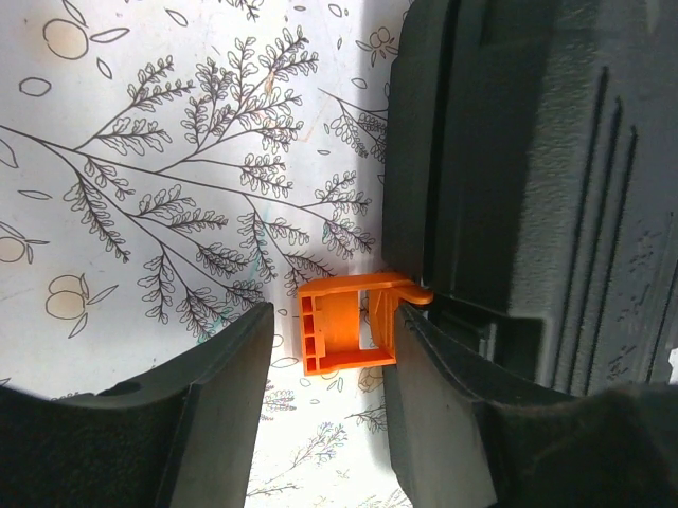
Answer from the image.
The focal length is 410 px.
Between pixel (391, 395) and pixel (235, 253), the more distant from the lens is pixel (391, 395).
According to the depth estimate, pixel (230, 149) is 12.7 cm from the camera.
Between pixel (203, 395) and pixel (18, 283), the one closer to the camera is pixel (203, 395).
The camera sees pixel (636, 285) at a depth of 14.7 cm.
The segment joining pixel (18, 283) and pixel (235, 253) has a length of 5.9 cm.
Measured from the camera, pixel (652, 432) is 3.3 cm away.
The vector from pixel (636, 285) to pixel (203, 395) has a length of 15.1 cm.
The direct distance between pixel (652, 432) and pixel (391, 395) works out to 15.6 cm.
